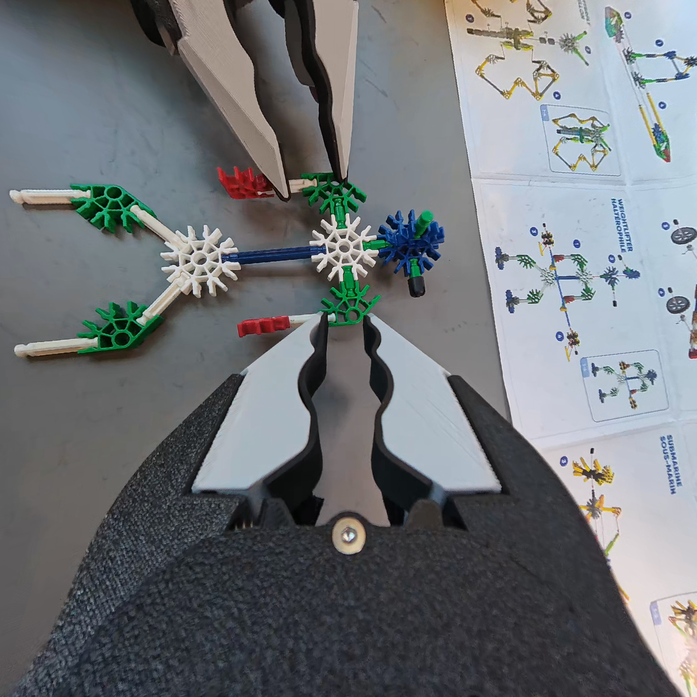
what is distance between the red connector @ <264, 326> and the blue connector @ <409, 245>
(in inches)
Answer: 4 in.
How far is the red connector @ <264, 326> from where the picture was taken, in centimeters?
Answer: 15 cm.
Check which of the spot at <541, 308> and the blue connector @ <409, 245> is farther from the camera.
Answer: The spot at <541, 308>.
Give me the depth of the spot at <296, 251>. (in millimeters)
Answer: 159 mm.
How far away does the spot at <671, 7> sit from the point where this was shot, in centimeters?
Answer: 25 cm.
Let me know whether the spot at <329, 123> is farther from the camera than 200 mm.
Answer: Nope.
